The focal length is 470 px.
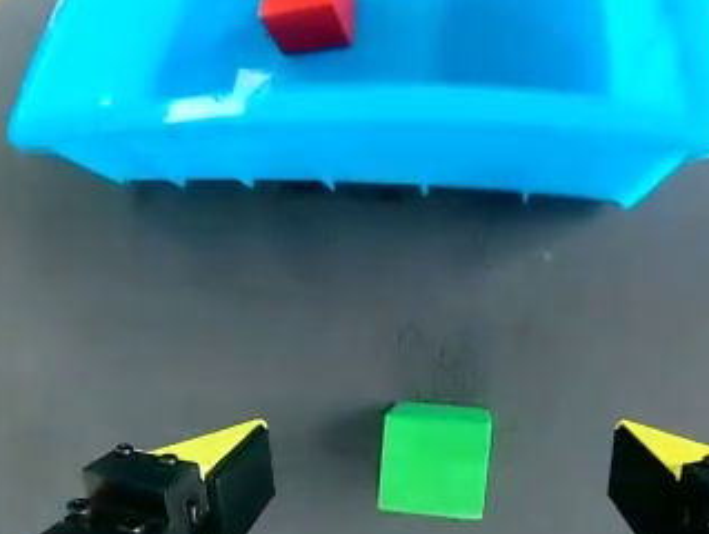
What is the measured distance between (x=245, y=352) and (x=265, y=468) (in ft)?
0.223

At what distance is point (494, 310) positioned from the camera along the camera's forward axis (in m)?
0.152

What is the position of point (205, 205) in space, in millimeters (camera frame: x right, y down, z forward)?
(-63, -25, 190)

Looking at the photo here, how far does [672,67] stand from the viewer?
3.63 inches

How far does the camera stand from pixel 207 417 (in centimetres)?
17.4

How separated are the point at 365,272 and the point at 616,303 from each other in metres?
0.088

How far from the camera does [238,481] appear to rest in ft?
0.309

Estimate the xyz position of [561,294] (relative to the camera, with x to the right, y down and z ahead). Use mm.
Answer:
(69, 9, 147)

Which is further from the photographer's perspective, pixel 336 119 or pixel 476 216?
pixel 476 216

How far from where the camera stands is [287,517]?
15.9 cm

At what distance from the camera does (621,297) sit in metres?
0.141

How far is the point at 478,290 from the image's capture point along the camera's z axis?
15.5 cm

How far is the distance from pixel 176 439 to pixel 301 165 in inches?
4.74

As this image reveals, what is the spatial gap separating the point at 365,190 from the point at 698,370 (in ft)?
0.451

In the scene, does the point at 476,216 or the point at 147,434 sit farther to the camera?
the point at 147,434

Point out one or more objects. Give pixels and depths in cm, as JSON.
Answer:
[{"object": "green cube", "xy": [436, 461], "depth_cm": 12.1}, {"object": "blue plastic box", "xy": [663, 14], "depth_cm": 9.6}, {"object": "red cube", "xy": [305, 1], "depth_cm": 15.6}]

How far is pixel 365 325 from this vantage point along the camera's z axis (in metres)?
0.163

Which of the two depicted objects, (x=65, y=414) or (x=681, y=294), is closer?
(x=681, y=294)
